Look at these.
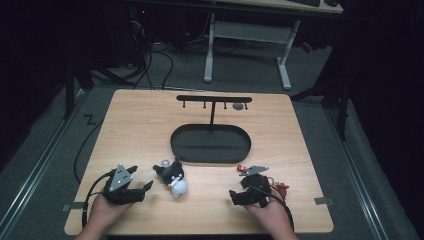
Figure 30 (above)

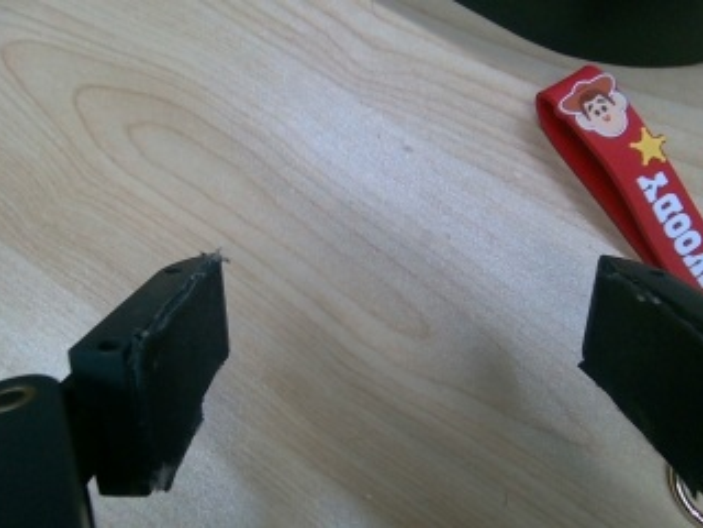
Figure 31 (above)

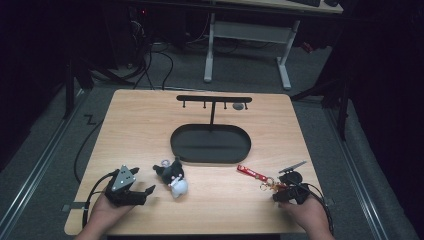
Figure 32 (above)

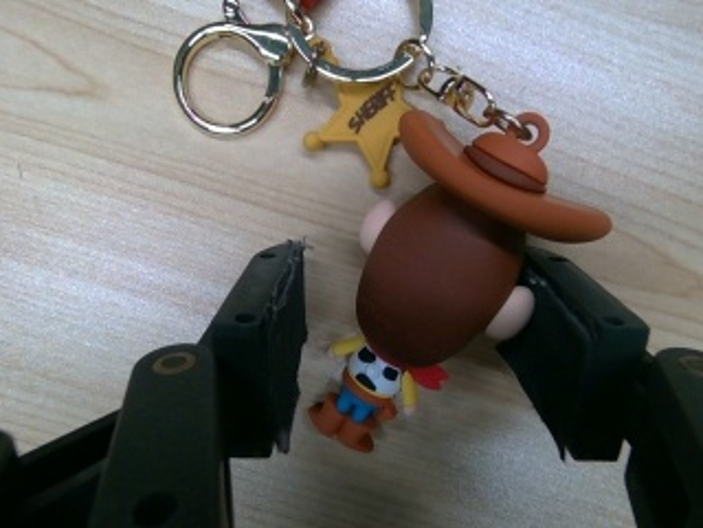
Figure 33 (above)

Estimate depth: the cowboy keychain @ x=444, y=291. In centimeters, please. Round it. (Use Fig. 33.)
7 cm.

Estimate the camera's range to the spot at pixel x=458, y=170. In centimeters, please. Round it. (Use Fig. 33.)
7 cm.

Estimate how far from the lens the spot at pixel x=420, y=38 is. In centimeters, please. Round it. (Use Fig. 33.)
10 cm.

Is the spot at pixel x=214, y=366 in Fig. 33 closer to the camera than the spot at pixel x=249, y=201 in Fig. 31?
Yes.

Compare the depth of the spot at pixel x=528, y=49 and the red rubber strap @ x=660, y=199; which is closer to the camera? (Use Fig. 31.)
The red rubber strap @ x=660, y=199.

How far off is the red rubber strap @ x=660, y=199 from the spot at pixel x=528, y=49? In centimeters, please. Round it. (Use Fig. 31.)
6 cm.

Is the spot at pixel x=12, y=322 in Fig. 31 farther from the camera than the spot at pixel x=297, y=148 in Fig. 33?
Yes.

